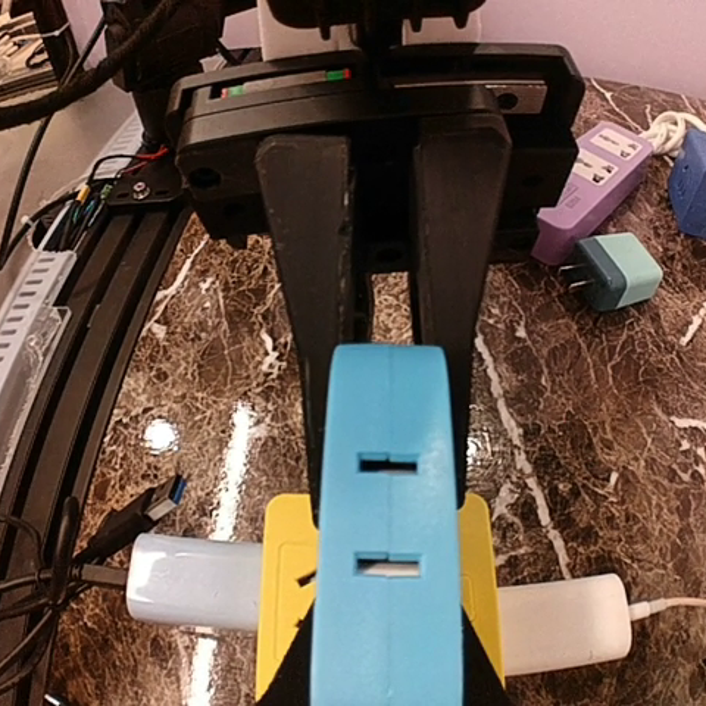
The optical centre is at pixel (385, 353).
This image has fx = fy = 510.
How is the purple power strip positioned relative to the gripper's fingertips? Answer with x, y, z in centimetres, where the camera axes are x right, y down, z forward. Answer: (15.6, -18.0, 21.7)
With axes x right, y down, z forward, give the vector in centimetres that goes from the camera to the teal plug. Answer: (12.9, -4.6, 26.0)
